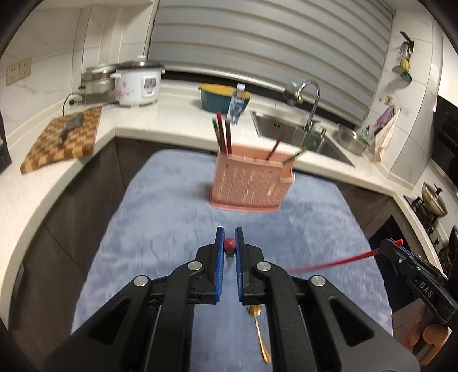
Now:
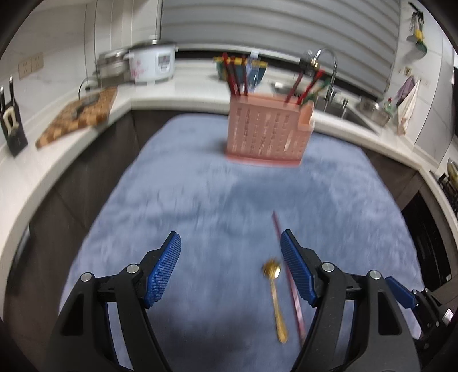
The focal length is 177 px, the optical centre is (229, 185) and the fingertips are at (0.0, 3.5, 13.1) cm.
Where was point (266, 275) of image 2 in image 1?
[251, 314]
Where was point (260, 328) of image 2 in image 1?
[249, 353]
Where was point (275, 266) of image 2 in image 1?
[258, 307]
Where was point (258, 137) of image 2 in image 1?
[243, 189]
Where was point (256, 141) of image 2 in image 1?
[240, 192]
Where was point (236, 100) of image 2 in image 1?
[224, 156]
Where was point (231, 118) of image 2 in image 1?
[218, 171]
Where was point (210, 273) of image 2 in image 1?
[206, 314]
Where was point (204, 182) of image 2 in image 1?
[193, 231]
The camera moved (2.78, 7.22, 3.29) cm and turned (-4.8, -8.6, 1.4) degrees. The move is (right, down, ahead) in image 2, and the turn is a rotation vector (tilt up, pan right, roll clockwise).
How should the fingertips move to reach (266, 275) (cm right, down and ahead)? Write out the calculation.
Same point in image 1: (251, 314)
Lens distortion: too large to triangulate
Estimated depth: about 21.4 cm
Right of the camera: about 5.0 cm
Down from the camera: about 12.2 cm
Offset = (right, down, depth) - fingertips = (5.0, 12.2, 21.4) - (0.0, 3.5, 13.1) = (5.0, 8.7, 8.3) cm
Is that point where the fingertips would close? no
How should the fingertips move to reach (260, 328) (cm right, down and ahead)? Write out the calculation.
Same point in image 1: (249, 353)
Lens distortion: too large to triangulate
Estimated depth: about 16.2 cm
Right of the camera: about 3.8 cm
Down from the camera: about 17.7 cm
Offset = (right, down, depth) - fingertips = (3.8, 17.7, 16.2) - (0.0, 3.5, 13.1) = (3.8, 14.2, 3.1) cm
Is that point where the fingertips would close? no
